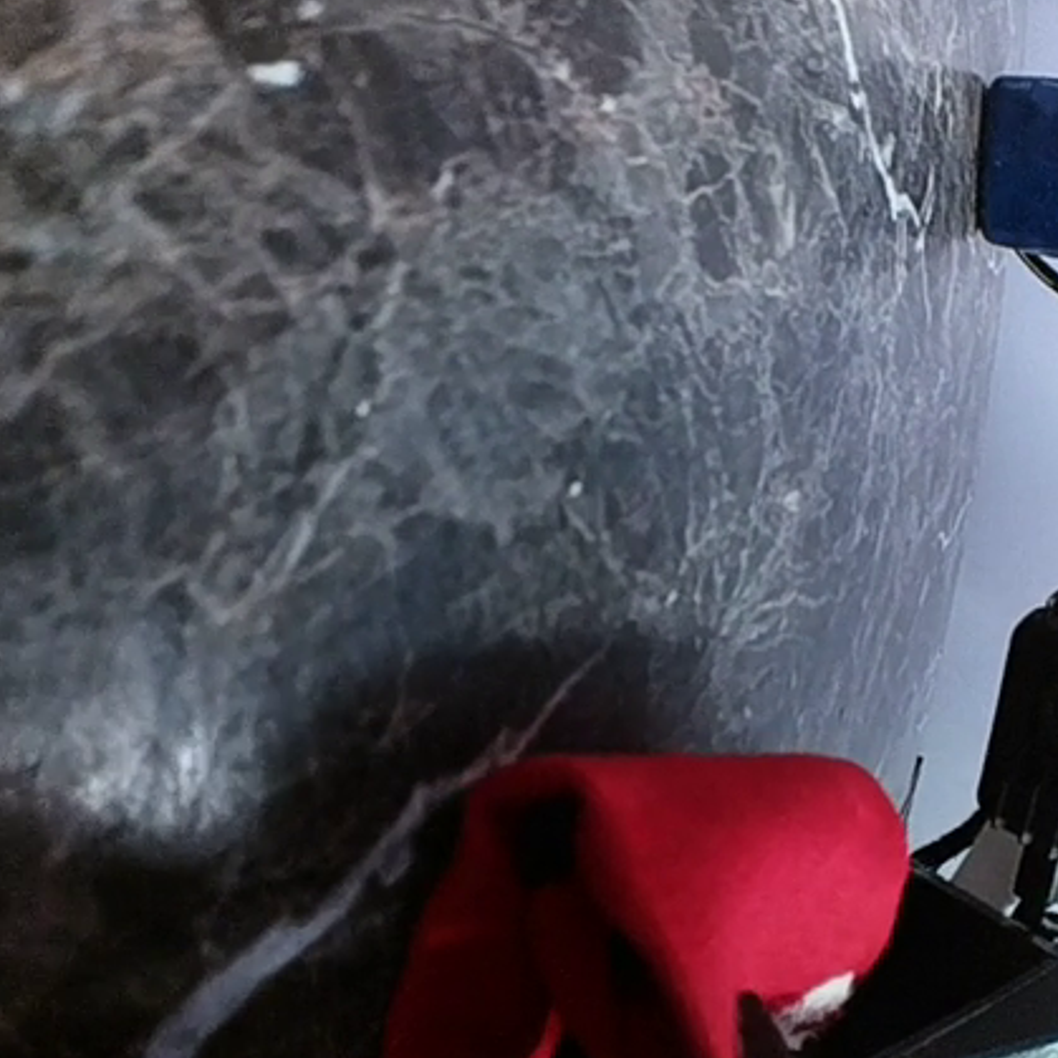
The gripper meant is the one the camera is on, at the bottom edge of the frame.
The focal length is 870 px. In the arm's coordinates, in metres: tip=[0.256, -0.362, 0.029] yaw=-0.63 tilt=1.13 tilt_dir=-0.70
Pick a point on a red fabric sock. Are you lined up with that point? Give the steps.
Red fabric sock: at (630, 892)
Spot straight below the gripper: (527, 964)
Offset right in the image ~ -0.004 m
Offset up in the image ~ 0.027 m
Image right, in the arm's axes = (cos(yaw), sin(yaw)) = (cos(-0.63), sin(-0.63)) = (0.808, -0.589)
Image up, in the arm's axes = (-sin(yaw), cos(yaw)) = (0.589, 0.808)
Move = offset right * image right + offset up * image up = -0.004 * (0.808, -0.589) + 0.027 * (0.589, 0.808) = (0.013, 0.024) m
New position = tip + move = (0.256, -0.362) + (0.013, 0.024) = (0.269, -0.338) m
Length of the move = sqrt(0.013**2 + 0.024**2) = 0.027 m
Lined up (within 0.02 m)? 0.027 >= 0.02, so no
